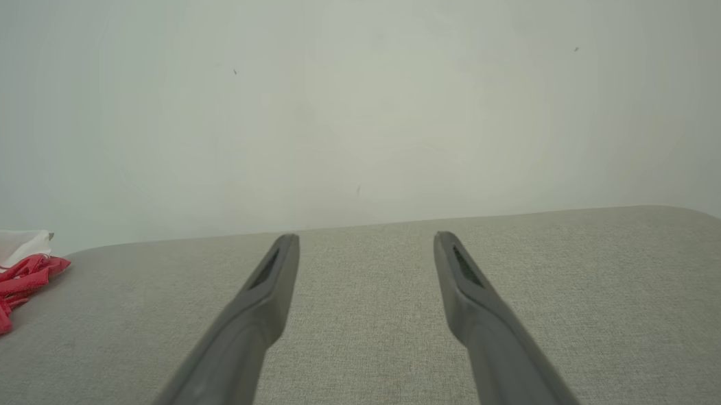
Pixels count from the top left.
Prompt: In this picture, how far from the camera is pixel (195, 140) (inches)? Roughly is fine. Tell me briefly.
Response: Roughly 26 inches.

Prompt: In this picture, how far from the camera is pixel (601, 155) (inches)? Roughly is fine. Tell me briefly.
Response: Roughly 22 inches.

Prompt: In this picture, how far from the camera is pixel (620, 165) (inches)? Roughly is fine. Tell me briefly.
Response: Roughly 22 inches.

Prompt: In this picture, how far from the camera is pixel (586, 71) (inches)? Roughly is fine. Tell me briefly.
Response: Roughly 20 inches.

